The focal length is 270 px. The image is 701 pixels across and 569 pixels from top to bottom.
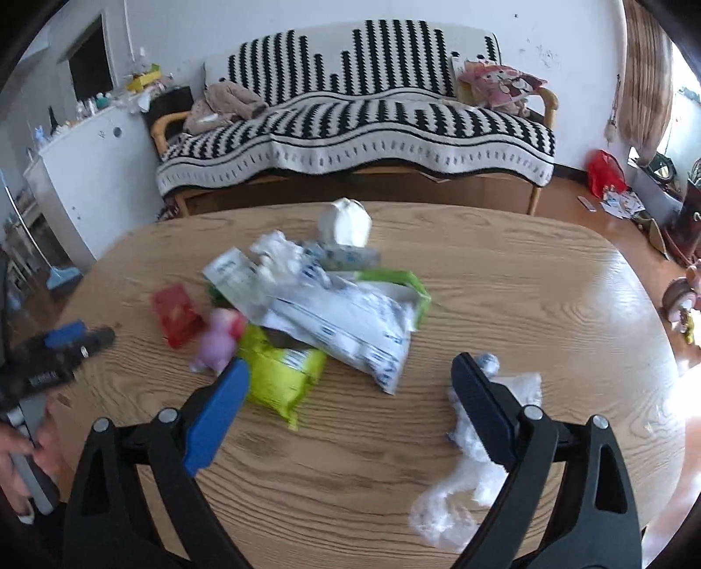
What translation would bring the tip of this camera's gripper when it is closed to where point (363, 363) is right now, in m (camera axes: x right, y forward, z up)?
(0.008, 0.087, -0.028)

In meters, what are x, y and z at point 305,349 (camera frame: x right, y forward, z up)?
(-0.040, 0.226, -0.055)

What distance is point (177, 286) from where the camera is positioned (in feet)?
1.012

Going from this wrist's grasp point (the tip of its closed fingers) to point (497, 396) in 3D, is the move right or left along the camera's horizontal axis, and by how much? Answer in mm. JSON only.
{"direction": "right", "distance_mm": 50}

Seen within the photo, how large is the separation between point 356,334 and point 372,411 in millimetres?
72

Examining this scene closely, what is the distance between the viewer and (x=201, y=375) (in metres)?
0.248

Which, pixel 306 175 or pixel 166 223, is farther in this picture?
pixel 306 175

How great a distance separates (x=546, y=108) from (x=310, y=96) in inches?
41.63

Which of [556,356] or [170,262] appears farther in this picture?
[170,262]

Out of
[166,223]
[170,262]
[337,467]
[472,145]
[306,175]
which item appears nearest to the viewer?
[337,467]

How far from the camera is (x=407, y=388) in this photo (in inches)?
8.95

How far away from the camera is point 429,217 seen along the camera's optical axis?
393 millimetres

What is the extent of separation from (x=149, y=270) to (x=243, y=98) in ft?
3.671

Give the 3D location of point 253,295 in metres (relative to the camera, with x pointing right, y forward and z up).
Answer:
(-0.110, 0.284, -0.010)

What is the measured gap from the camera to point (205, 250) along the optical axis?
393 millimetres

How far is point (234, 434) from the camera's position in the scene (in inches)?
8.10

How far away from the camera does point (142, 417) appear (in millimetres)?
210

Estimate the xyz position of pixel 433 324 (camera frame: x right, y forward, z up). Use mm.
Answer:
(85, 270, -40)

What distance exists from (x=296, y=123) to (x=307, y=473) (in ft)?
3.163

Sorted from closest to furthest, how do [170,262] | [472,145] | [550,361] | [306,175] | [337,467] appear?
1. [337,467]
2. [550,361]
3. [170,262]
4. [472,145]
5. [306,175]

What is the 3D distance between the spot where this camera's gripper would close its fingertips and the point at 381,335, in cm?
9.2

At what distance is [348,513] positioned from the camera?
0.513 ft

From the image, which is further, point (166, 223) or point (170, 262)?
point (166, 223)

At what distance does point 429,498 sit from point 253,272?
0.293m

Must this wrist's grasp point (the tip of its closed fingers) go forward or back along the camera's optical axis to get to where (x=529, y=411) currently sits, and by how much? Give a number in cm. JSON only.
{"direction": "back", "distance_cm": 6.2}

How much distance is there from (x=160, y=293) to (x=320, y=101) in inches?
46.11

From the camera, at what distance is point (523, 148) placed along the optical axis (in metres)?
0.711
